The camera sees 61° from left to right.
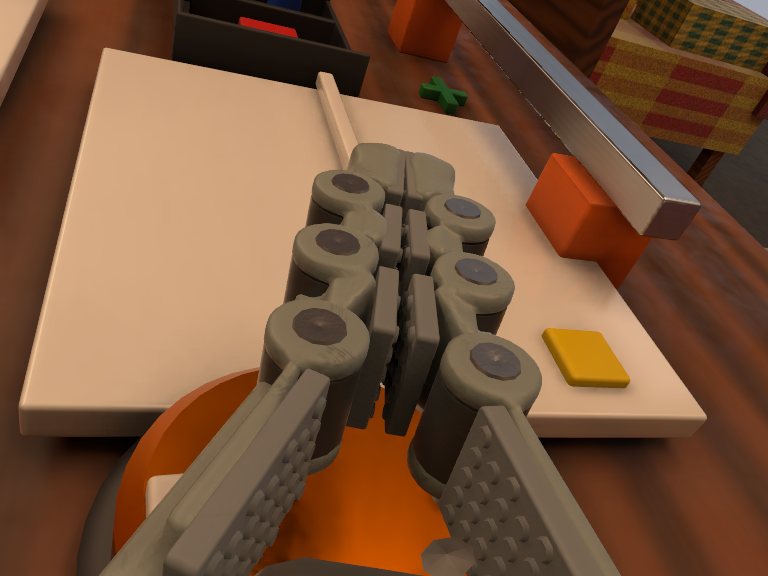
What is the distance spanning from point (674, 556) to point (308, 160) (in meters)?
0.244

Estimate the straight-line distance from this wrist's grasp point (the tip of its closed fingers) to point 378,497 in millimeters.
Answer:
78

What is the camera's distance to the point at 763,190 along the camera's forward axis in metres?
3.086

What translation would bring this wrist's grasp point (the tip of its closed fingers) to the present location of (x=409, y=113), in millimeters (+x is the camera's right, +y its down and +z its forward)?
(15, -100, 281)

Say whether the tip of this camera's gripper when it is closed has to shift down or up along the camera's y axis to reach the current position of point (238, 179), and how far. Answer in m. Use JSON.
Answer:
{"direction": "up", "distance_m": 0.036}

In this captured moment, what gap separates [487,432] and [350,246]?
41 mm

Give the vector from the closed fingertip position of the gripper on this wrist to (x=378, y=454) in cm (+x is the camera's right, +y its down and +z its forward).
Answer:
(-0.4, 6.3, 4.1)

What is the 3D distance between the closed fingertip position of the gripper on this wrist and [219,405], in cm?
7.9

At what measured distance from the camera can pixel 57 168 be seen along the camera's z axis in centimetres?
31.3

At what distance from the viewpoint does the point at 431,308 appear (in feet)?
0.342

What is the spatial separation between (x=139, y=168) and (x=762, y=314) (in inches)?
14.98

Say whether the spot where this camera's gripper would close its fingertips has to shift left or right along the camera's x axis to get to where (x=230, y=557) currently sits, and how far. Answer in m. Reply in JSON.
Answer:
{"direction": "left", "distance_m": 0.018}

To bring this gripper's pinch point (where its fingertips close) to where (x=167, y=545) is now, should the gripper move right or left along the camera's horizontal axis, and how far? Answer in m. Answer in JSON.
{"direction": "left", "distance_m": 0.024}

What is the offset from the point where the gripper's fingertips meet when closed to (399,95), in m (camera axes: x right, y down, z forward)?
(0.010, -0.138, 0.368)

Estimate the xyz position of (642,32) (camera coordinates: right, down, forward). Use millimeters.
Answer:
(988, -976, 2492)

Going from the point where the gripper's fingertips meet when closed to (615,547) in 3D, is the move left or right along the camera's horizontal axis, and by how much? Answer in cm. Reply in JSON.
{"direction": "right", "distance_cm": 8.3}

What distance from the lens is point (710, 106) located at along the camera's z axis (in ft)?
8.388

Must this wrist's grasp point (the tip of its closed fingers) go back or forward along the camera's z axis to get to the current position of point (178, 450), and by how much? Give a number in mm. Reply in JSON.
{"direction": "forward", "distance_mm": 22}

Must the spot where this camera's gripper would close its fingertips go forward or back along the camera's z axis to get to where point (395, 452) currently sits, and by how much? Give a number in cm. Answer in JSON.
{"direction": "forward", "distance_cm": 4.3}

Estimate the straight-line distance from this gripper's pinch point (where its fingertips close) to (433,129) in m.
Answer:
0.288
